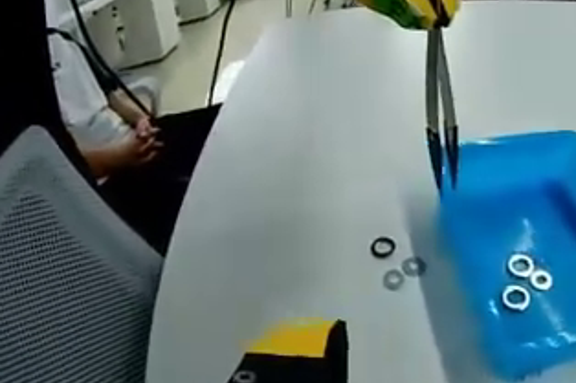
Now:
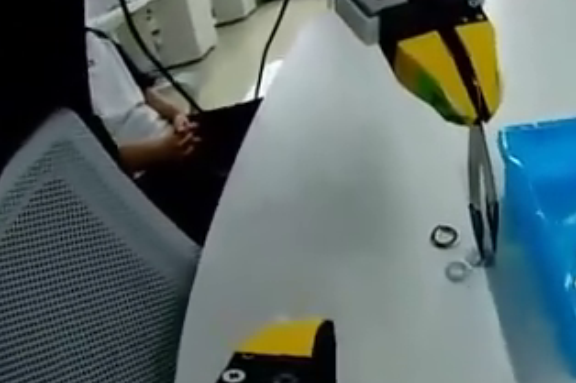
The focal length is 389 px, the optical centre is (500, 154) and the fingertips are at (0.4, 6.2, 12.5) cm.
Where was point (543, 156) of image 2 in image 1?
[480, 171]
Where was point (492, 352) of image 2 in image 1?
[425, 356]
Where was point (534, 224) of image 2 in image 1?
[466, 236]
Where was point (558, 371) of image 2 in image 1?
[484, 373]
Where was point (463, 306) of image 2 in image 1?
[398, 312]
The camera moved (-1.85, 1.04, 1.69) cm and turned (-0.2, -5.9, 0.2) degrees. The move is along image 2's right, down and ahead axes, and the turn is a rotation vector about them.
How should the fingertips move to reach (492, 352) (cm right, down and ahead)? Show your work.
Match in image 1: (425, 356)
Lens distortion: too large to triangulate
Depth ≈ 18.9 cm
Right of the camera ≈ -0.4 cm
Down from the camera ≈ 10.7 cm
From the fingertips = (right, down, depth) − fingertips = (-0.4, 10.7, 18.9) − (0.4, 6.2, 12.5) = (-0.8, 4.5, 6.4) cm
If I closed now, would that point be between the fingertips? no
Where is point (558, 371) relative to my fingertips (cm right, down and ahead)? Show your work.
Match in image 1: (484, 373)
Lens distortion: too large to triangulate
Depth ≈ 18.0 cm
Right of the camera ≈ 3.0 cm
Down from the camera ≈ 11.4 cm
From the fingertips = (right, down, depth) − fingertips = (3.0, 11.4, 18.0) − (0.4, 6.2, 12.5) = (2.6, 5.2, 5.5) cm
If I closed now, would that point be between the fingertips? no
